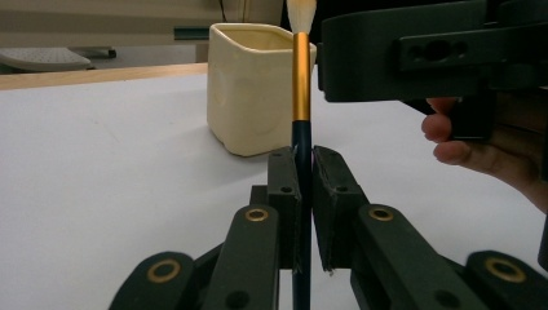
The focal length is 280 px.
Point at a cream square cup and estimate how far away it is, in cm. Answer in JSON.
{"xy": [250, 75], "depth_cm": 22.3}
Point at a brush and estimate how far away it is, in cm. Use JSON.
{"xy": [299, 17], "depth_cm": 9.7}
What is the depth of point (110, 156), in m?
0.253
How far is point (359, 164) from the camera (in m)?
0.310
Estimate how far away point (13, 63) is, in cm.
145.1
